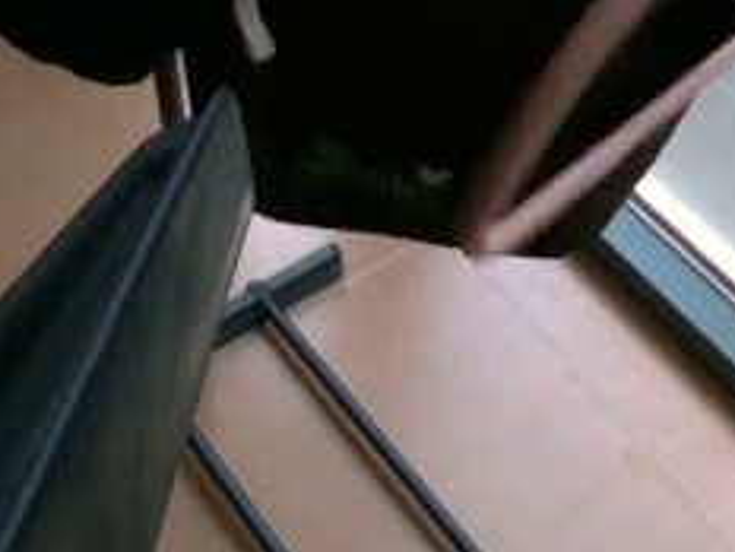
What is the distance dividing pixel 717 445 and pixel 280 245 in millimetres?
597

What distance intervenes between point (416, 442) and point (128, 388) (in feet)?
3.554

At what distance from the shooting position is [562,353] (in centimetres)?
123.8

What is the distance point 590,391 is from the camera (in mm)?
1208

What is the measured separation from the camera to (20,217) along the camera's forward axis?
1383 mm

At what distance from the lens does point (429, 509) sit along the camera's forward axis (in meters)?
1.124

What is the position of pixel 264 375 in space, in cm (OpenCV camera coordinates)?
(-11.2, 11.4, 123.7)

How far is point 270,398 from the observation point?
122.1cm

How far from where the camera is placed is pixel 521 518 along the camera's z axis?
3.683 ft

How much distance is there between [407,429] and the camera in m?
1.188

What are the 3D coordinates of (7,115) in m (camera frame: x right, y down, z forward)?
(-0.484, -0.223, 1.491)

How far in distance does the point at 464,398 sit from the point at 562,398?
0.381 feet

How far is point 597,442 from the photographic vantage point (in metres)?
1.170

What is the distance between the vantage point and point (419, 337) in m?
1.257

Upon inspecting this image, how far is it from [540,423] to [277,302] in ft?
1.157

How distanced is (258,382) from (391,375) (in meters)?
0.152

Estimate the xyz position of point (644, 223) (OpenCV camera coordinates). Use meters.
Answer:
(0.371, -0.068, 1.328)
